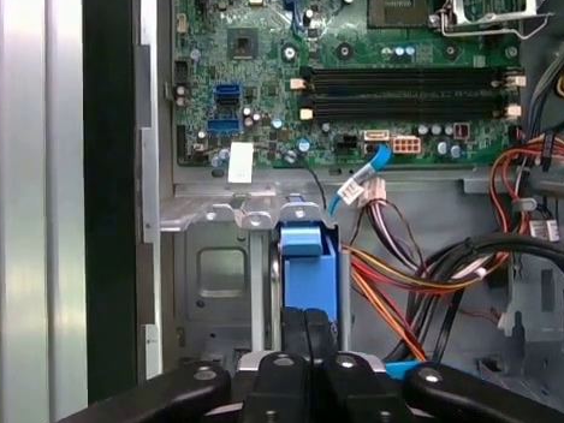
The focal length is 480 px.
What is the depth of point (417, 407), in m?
0.103
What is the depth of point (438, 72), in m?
0.334
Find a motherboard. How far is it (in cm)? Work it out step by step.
Location: (314, 52)
Opposite edges: (174, 9), (509, 9)
Apparent span = 509 - 174 = 335 px
Physical span ≈ 24.0 cm
Depth = focal length * physical span / apparent span = 480 * 24.0 / 335 = 34.4 cm
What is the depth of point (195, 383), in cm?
10.3
